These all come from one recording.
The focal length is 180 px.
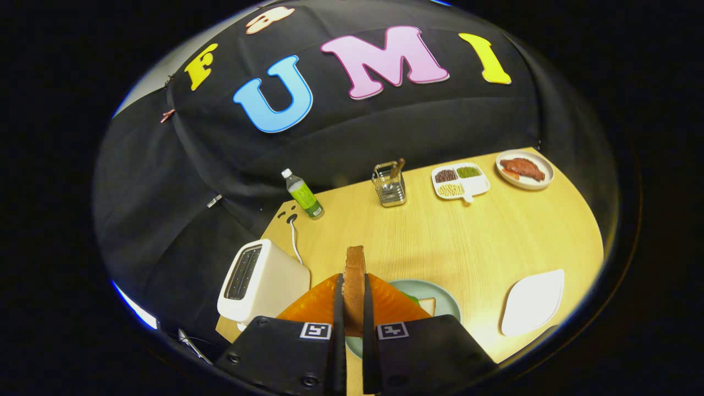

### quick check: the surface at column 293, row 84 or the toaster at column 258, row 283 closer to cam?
the toaster at column 258, row 283

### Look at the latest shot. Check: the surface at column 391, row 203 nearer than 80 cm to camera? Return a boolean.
true

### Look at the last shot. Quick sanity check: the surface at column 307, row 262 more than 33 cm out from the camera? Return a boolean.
true

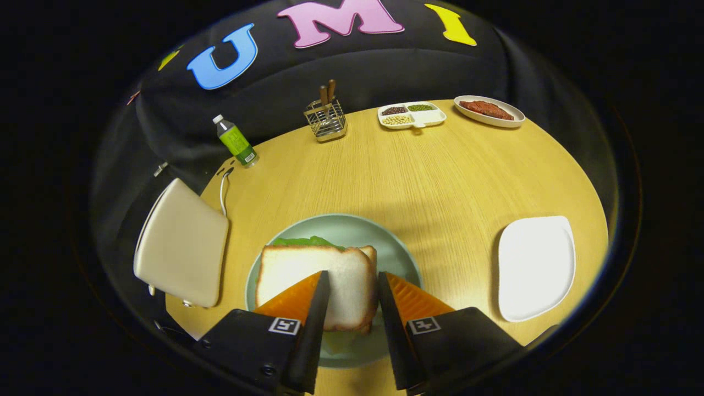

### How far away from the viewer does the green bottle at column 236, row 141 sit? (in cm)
approx. 39.7 cm

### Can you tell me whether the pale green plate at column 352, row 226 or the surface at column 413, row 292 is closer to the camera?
the surface at column 413, row 292

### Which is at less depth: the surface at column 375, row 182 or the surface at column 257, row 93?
the surface at column 375, row 182

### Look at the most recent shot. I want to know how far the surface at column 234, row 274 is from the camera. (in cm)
approx. 21.9 cm

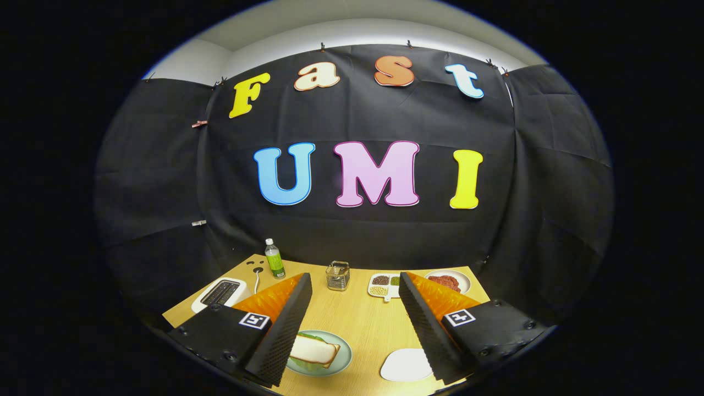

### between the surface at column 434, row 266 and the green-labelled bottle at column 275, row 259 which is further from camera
the surface at column 434, row 266

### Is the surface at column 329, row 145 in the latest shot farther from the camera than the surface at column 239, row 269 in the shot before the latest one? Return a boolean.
true

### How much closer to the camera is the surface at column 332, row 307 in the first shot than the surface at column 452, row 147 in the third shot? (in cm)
56.5 cm

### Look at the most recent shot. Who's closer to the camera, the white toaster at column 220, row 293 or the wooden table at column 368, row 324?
the white toaster

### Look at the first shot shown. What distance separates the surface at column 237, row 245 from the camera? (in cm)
approx. 84.1 cm

